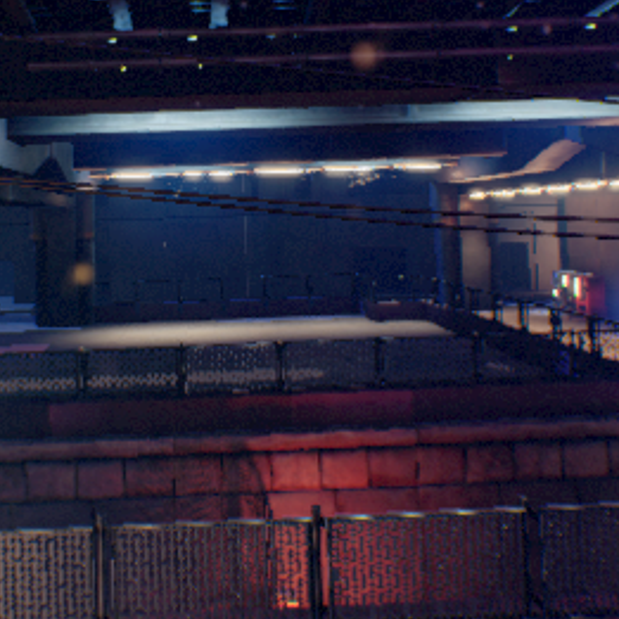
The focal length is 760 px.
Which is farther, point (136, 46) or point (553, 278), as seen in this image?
point (553, 278)

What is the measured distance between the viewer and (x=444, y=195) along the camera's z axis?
42.1 metres

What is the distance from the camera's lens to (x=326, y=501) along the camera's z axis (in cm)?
2009

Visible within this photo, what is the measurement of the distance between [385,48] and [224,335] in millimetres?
22752

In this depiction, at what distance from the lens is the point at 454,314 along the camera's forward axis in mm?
34969

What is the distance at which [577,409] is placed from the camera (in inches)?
828

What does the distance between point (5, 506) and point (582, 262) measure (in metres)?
30.9

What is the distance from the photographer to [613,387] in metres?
21.1

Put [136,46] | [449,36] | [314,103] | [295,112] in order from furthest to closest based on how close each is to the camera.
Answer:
[295,112]
[314,103]
[449,36]
[136,46]

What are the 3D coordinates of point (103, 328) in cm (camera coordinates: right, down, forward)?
(-1060, 82, 3827)

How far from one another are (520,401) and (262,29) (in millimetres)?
12034

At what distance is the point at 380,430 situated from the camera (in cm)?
1988

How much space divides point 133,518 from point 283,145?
16430 millimetres

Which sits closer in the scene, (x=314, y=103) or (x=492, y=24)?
(x=492, y=24)

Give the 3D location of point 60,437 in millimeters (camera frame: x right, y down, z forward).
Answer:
(-6240, 3077, 18943)

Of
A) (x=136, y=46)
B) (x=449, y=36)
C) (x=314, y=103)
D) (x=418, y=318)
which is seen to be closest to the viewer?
(x=136, y=46)

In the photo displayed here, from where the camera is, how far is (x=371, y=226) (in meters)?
53.4

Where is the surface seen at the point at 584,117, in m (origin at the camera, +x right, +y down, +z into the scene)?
(7.12, -5.19, 20.56)

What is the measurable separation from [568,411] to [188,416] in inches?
377

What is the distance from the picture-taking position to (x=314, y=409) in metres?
19.9

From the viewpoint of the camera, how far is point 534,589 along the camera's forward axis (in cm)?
2117

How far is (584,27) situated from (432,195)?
93.9 feet
